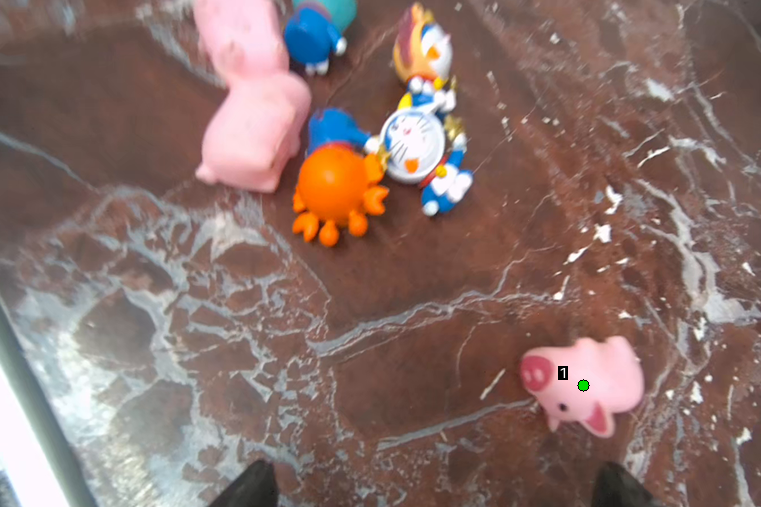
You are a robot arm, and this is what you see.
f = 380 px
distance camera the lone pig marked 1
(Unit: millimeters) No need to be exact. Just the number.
135

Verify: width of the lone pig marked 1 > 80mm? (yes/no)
No

